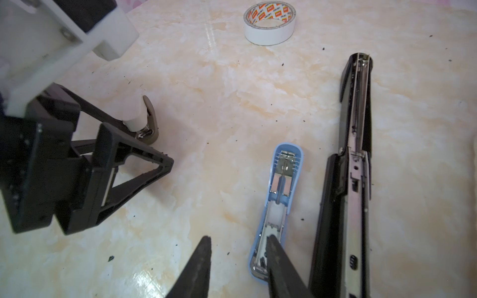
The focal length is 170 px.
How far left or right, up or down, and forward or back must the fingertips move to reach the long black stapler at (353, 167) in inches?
The fingertips need to go 4 in right, 0 in up and 2 in forward.
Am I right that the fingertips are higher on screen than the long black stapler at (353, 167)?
No.
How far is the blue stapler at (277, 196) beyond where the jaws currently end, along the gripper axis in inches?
2 in ahead.
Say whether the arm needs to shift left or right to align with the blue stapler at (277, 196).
Going by the photo, right.
